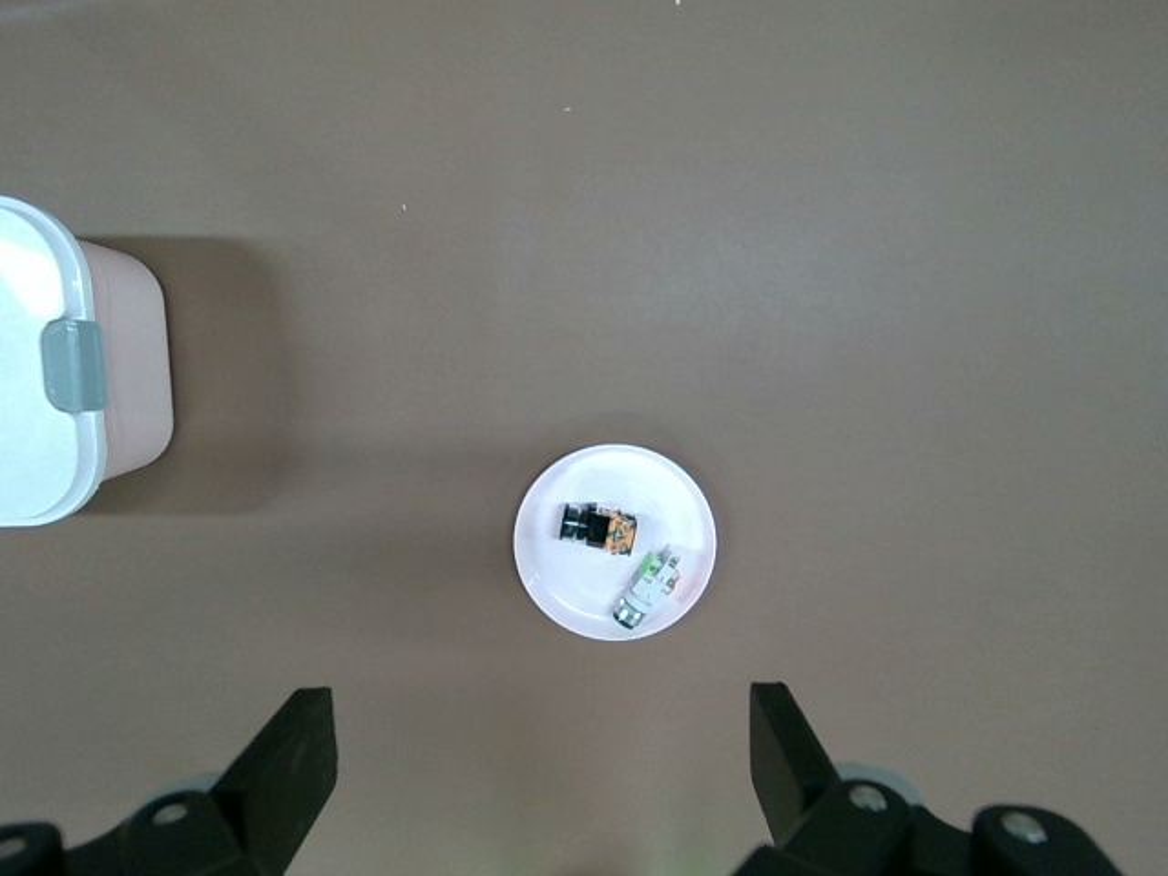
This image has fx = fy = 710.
Prompt: The white plate width? Report lengths in mm.
Response: 185 mm

Prompt: What depth does the camera see the white plate at? Report lengths in mm.
Response: 665 mm

